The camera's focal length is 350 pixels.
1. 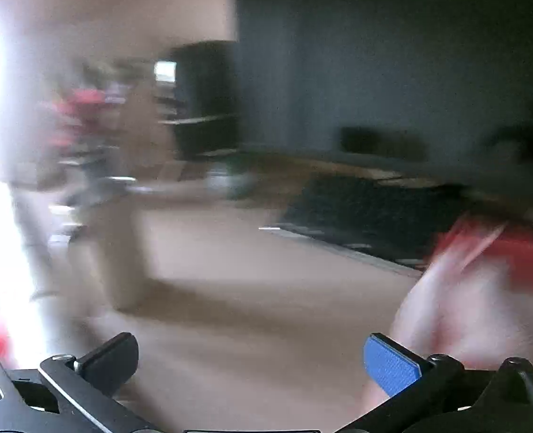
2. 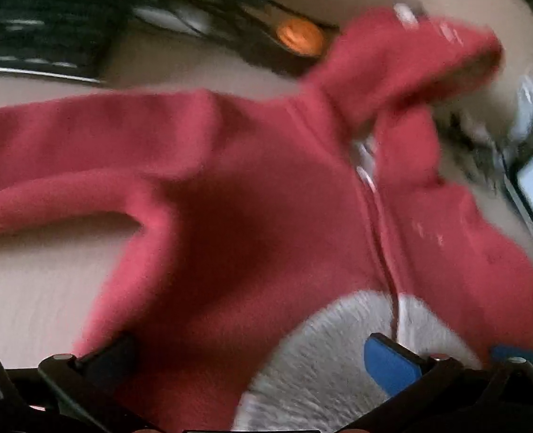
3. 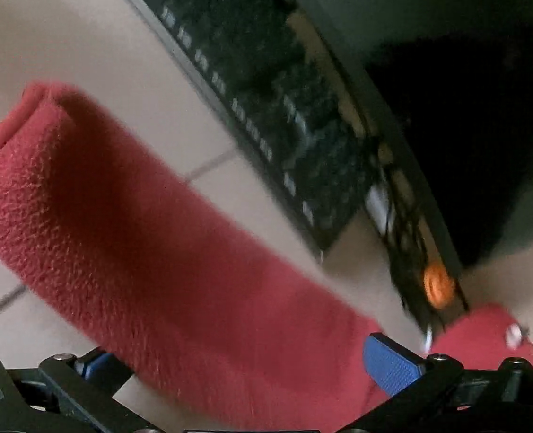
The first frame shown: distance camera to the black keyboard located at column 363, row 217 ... 0.44 meters.
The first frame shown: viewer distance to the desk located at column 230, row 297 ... 0.39 meters.
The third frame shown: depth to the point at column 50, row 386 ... 0.07 meters.
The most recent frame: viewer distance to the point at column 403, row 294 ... 0.43 meters.
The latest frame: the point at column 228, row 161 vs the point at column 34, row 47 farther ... The point at column 228, row 161.
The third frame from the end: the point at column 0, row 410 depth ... 0.05 meters.
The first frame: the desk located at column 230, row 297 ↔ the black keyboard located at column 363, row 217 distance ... 0.19 meters.
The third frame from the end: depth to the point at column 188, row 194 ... 0.69 meters.
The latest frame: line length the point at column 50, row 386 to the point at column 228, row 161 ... 0.21 meters.
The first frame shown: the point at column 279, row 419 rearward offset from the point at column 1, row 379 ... 0.17 meters.
